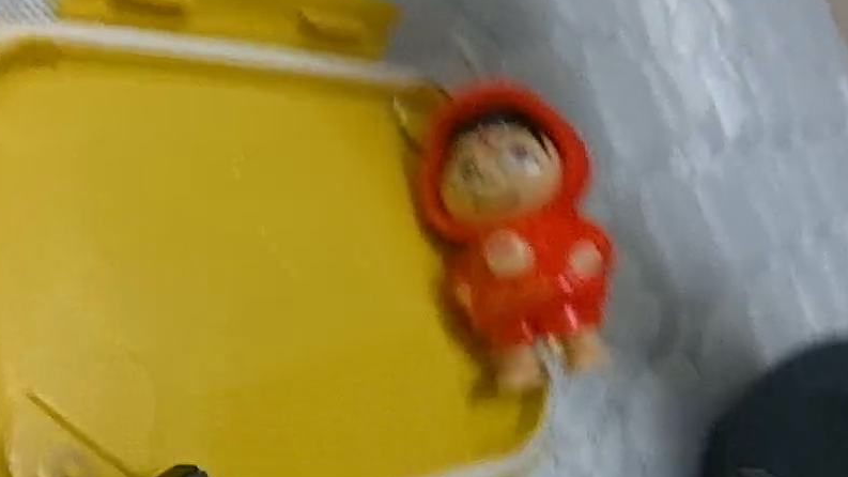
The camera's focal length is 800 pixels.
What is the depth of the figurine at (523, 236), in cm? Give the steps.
Real size ≈ 8.1 cm
Endpoints: (472, 87), (560, 345)
Size in the image = √((560 − 472)² + (345 − 87)²) = 273 px
Depth = focal length × real size / size in the image = 800 × 8.1 / 273 = 23.7 cm
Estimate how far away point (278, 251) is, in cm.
21.0
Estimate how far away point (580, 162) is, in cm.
23.5
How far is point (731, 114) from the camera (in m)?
0.478
